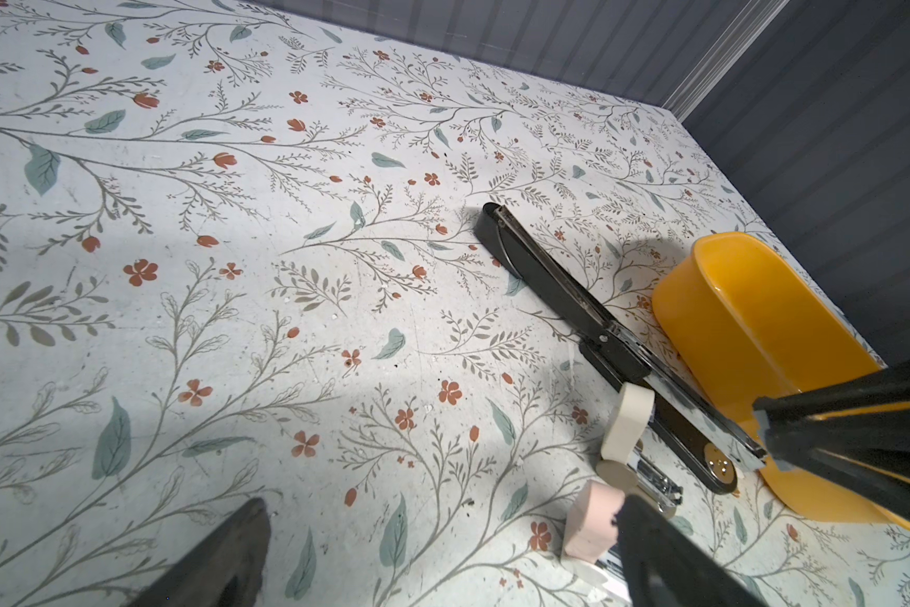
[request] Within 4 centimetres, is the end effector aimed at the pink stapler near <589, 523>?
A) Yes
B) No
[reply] B)
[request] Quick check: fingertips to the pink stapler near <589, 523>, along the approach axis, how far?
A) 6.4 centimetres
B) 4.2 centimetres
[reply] B)
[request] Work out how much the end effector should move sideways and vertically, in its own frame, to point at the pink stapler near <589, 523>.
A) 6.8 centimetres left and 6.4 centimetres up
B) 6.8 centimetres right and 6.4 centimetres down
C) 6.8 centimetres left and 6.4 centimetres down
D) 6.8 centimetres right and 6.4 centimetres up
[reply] B)
